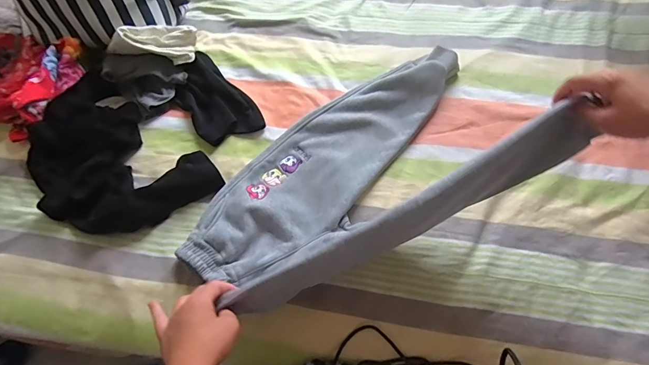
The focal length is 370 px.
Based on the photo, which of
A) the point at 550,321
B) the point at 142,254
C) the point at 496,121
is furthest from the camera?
the point at 496,121

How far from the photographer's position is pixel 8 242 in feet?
2.17

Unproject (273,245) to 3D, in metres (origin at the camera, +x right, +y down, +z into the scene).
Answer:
(-0.087, 0.106, 0.624)

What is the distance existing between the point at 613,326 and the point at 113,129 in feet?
3.02

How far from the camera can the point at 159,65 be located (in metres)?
0.79

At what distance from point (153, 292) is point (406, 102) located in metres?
0.57

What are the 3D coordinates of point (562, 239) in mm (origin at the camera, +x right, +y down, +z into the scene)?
(389, 94, 607)

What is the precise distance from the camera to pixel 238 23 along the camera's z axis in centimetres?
88.1

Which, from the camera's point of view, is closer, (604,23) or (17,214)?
(17,214)

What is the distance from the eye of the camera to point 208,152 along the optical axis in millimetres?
726

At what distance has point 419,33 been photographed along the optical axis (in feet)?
2.78

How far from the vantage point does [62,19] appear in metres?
0.76

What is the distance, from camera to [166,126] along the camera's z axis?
76.2 cm

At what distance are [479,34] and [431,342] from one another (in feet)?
2.16

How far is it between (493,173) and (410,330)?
0.27 m

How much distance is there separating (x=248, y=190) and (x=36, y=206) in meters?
0.39

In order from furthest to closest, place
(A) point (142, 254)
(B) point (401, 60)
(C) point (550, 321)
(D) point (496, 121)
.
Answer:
1. (B) point (401, 60)
2. (D) point (496, 121)
3. (A) point (142, 254)
4. (C) point (550, 321)

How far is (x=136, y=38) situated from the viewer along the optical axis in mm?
728

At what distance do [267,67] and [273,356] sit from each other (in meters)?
0.58

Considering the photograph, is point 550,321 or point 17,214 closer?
point 550,321

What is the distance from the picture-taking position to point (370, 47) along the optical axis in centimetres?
82.6

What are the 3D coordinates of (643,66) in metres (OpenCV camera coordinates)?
(0.667, -0.243, 0.777)

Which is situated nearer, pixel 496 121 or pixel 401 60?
pixel 496 121
